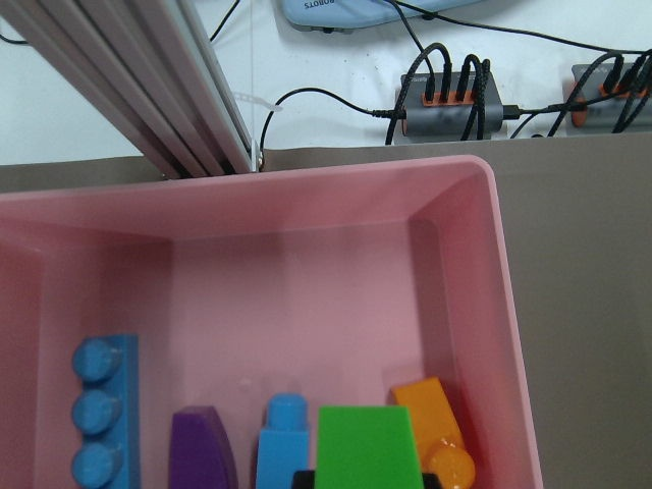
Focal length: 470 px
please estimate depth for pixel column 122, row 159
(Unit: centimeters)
37.4cm.
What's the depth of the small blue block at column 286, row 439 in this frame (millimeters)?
I'd estimate 298mm.
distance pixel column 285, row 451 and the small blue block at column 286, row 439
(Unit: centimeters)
My estimate is 0.7cm.
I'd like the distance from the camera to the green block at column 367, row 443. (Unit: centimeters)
About 15.0cm.
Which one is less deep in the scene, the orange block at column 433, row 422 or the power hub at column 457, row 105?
The orange block is nearer.
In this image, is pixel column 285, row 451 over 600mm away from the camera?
no
